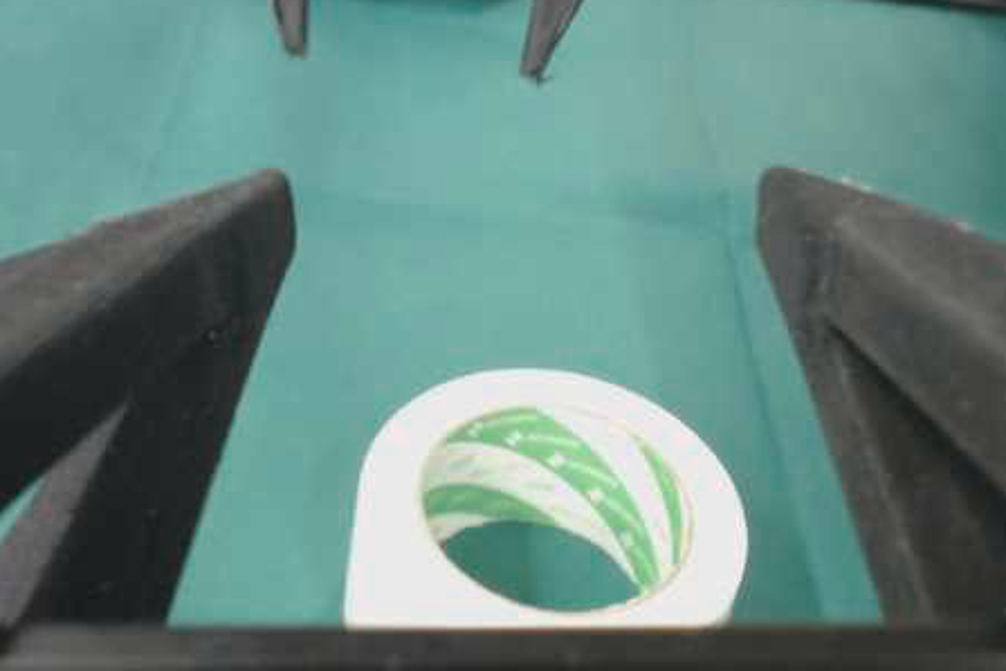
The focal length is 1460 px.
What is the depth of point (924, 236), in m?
0.120
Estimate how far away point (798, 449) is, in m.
0.508
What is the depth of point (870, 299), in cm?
11.9
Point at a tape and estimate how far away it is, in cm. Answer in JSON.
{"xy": [566, 452], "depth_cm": 41.8}
